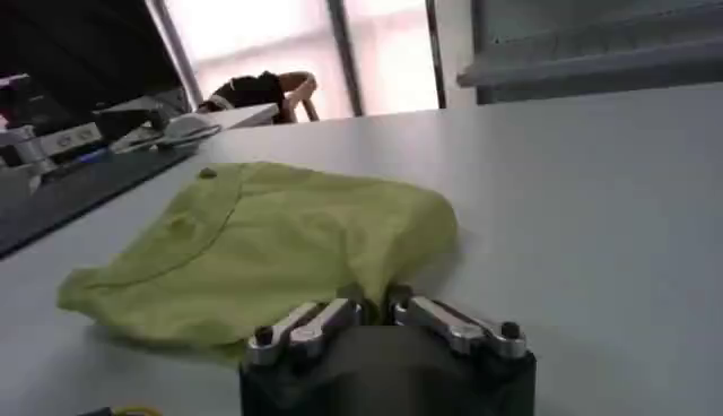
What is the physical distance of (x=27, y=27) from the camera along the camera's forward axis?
845 millimetres

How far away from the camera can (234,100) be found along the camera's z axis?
1870mm

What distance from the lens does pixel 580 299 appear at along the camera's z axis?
193 millimetres

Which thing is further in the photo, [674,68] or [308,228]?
[674,68]

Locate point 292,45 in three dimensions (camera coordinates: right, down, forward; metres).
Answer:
(-0.395, -0.903, 1.990)

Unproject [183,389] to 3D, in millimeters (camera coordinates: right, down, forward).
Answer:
(-99, 94, 200)

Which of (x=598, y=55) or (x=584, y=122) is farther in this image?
(x=598, y=55)

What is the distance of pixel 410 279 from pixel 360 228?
1.77 inches

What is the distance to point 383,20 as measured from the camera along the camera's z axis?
1.669 m

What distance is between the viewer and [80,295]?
261 mm

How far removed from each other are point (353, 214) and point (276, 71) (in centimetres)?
209.9

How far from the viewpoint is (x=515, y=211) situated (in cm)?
27.9

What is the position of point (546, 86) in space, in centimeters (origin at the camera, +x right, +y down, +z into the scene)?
(60.9, -43.4, 125.5)

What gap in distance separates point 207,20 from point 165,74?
1.329 m

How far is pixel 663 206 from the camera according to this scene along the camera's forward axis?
24.3 centimetres

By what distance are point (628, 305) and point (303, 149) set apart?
447mm

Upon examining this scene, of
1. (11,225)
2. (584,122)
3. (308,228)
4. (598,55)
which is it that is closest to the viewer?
(308,228)

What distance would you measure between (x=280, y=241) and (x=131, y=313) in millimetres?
108

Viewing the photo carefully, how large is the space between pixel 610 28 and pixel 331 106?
1343mm

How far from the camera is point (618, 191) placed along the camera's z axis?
26.9cm

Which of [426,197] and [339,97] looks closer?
[426,197]

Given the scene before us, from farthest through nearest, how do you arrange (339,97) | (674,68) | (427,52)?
(339,97) → (427,52) → (674,68)

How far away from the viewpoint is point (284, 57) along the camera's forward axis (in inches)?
80.60
